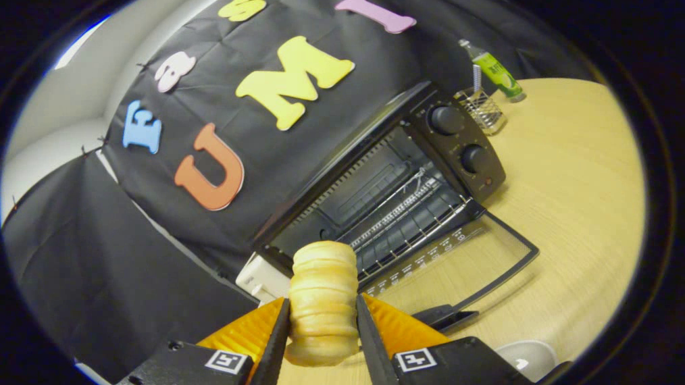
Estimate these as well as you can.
does pixel 486,221 exceed 110mm in distance from the camera
Yes
does the black toaster oven seen at 420,167 exceed 200mm in distance from the camera
Yes
does the bread roll seen at 323,302 exceed 50mm in distance from the camera
Yes
